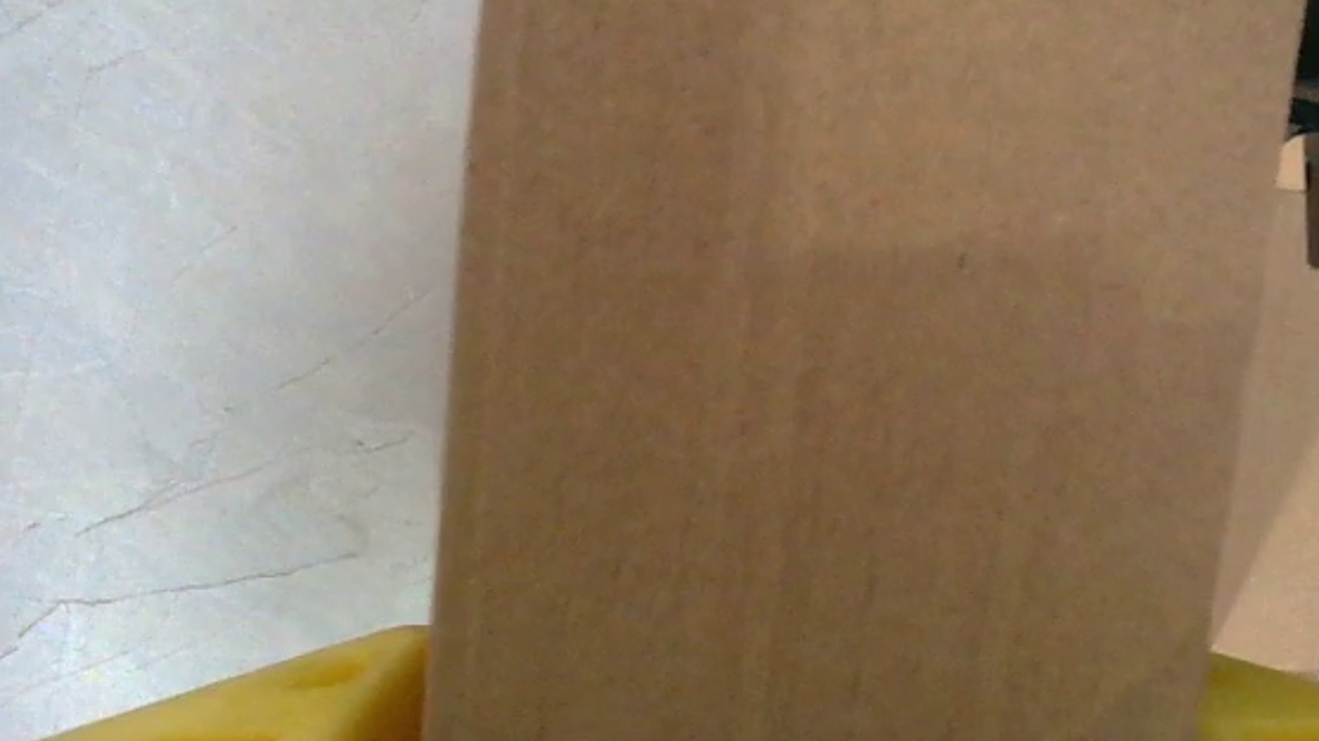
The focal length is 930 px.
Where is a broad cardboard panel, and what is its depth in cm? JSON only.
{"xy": [865, 346], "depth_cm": 5.9}
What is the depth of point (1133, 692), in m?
0.06
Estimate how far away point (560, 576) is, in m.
0.06
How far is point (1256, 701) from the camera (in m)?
0.07
